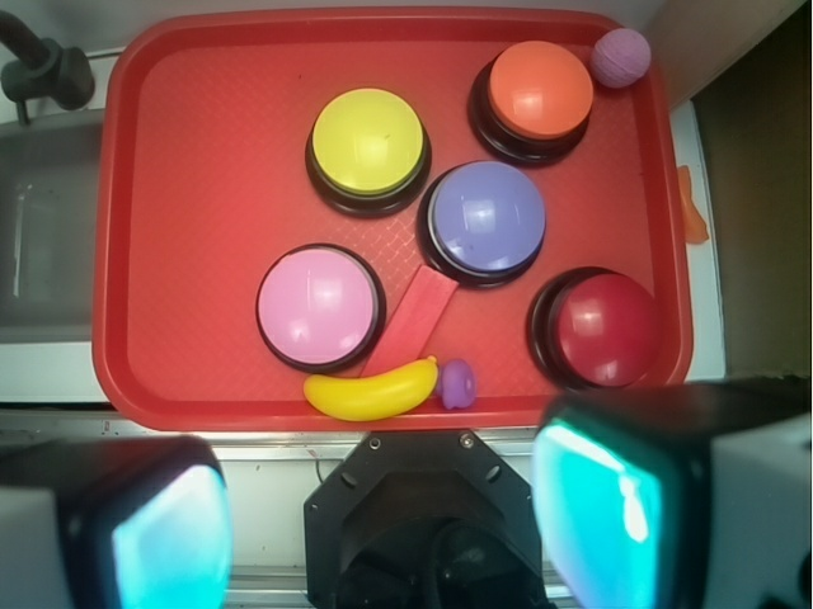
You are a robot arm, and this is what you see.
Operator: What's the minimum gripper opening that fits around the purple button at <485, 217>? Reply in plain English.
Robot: The real-world width of the purple button at <485, 217> is close to 7.6 cm.
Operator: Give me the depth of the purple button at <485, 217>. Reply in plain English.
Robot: The distance between the lens and the purple button at <485, 217> is 26.2 cm.
